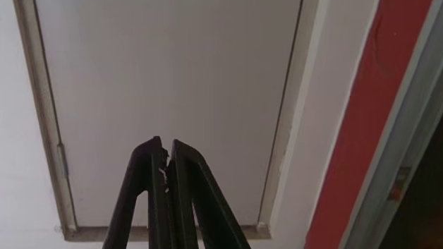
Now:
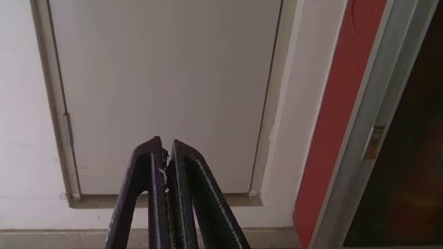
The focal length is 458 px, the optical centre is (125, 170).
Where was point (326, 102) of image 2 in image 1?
[344, 135]
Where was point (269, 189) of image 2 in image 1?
[278, 221]
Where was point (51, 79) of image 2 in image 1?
[44, 108]
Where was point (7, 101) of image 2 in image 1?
out of view
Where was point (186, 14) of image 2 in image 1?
[191, 40]
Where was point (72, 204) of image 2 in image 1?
[67, 237]
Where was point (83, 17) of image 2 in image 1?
[78, 43]
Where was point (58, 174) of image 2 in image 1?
[52, 207]
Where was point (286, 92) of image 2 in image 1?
[299, 123]
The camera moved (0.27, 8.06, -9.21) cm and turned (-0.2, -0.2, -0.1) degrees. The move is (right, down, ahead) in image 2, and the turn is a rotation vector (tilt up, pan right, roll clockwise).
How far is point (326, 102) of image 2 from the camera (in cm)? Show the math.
In image 1: (344, 135)
Lens distortion: small
Corrected for the turn = (344, 135) rotated by (0.2, 0.2, 0.1) degrees = (346, 134)
Shift in y = 134 − 102 = 32 px
Pixels from centre = 134 − 170 = -36 px
Depth = (focal length × move down − pixels from centre × move ahead) ÷ shift = (458 × 8.06 − (-36) × (-9.21)) ÷ 32 = (3691.48 − 331.56) ÷ 32 = 3359.92 ÷ 32 = 105.0 cm
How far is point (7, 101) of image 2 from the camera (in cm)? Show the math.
In image 1: out of view, so can't triangulate
Estimated depth ≈ 113.8 cm
